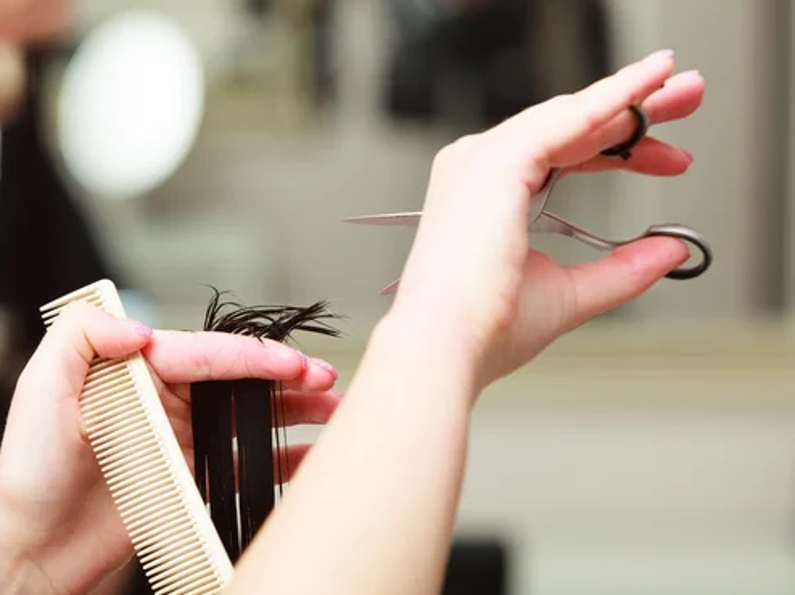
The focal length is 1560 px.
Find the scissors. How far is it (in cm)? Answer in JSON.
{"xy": [567, 230], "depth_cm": 69.2}
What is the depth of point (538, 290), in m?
0.639
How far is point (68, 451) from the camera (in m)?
0.674
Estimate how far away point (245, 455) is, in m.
0.679
